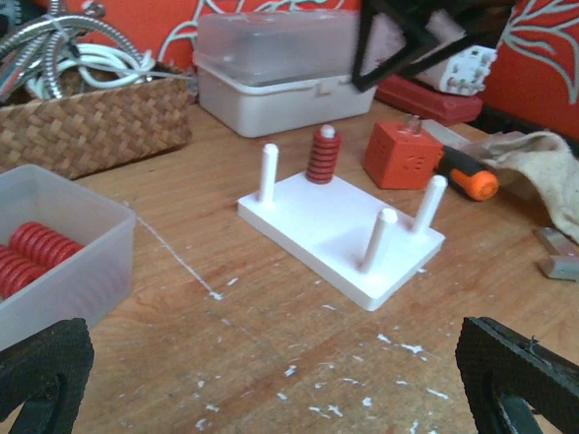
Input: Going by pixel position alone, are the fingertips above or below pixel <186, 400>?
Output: In the picture, the fingertips are above pixel <186, 400>.
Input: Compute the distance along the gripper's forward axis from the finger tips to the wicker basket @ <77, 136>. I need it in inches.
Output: The wicker basket @ <77, 136>: 11.1 in.
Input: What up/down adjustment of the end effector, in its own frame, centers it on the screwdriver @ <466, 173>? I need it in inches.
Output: You'd move 3.3 in down.
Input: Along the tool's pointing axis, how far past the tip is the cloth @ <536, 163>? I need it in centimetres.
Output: That'd be 29.4 cm.
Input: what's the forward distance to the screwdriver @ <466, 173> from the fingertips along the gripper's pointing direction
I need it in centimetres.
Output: Roughly 33.3 cm ahead of the tips.
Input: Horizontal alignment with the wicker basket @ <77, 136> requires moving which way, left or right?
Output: From what I can see, left.
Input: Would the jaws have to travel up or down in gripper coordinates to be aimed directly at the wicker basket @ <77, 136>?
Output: Go down.
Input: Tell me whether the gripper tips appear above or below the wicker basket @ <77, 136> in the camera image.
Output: The gripper tips appear below the wicker basket @ <77, 136> in the camera image.
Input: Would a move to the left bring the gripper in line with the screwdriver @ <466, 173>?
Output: No.
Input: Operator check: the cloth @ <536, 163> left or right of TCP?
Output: Right, that's it.
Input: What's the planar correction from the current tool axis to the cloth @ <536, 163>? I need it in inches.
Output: Go 10.4 in right and 2.3 in down.
